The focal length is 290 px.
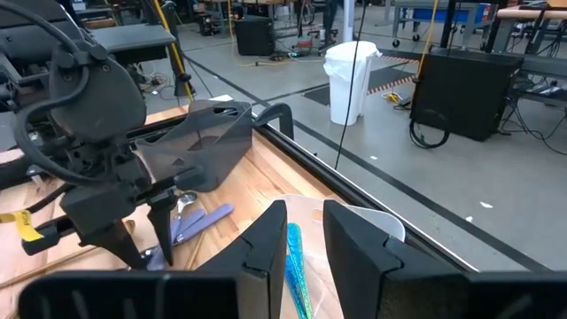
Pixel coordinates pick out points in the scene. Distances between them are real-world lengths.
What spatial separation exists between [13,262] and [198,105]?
379 millimetres

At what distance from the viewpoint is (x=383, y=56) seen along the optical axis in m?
3.928

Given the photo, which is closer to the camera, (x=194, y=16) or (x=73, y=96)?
(x=73, y=96)

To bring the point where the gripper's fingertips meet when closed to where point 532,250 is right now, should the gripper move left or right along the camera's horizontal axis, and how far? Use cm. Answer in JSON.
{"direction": "right", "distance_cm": 110.1}

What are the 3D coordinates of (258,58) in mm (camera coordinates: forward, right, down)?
(4380, -375, -1552)

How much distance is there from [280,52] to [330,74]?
2.360 m

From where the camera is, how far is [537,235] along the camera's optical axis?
4.376ft

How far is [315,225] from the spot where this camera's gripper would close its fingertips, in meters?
0.234

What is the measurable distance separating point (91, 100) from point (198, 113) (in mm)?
378

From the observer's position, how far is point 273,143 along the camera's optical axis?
0.587 meters

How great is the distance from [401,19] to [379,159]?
3337 millimetres

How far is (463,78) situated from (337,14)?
3.453 metres

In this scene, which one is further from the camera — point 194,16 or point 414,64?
point 194,16

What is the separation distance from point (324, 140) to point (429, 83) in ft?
2.782

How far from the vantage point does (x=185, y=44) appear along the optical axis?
5.133 m

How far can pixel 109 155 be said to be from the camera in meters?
0.262

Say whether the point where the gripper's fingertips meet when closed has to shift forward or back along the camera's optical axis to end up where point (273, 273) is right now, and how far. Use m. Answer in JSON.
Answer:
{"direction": "back", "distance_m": 0.039}

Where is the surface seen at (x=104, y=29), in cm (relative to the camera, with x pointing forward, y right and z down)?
(116.6, -72.9, -53.7)

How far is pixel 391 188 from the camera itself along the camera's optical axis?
168.4cm

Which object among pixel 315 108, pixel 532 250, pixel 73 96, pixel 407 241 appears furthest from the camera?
pixel 315 108

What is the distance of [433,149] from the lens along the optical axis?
79.03 inches

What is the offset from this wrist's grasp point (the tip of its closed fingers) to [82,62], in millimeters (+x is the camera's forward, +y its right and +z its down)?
(111, -165, -94)

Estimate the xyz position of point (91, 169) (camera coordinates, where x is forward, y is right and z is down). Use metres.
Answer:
(0.260, -0.174, 0.008)

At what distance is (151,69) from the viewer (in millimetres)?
4021

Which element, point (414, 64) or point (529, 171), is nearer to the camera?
point (529, 171)

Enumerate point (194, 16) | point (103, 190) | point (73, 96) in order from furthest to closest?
point (194, 16)
point (103, 190)
point (73, 96)

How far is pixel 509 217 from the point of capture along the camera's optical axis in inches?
56.38
